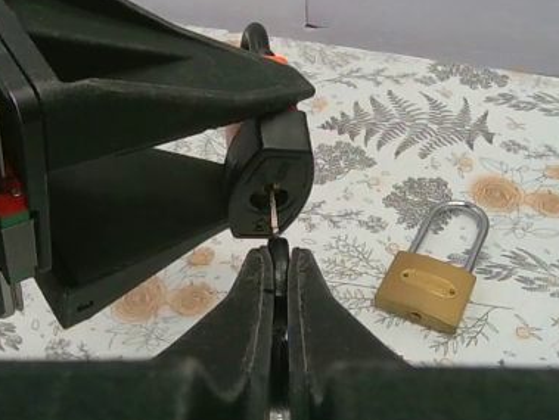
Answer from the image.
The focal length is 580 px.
The point at [224, 332] sits 9.2 cm from the camera.
The point at [196, 145] sits 53.9 cm from the camera.
The point at [435, 70] sits 58.8 cm from the camera.
The point at [267, 143] sits 16.2 cm from the camera.
The point at [379, 3] sits 60.8 cm from the camera.
The point at [33, 126] sits 11.1 cm from the camera.
The point at [165, 308] is at a depth of 41.5 cm.
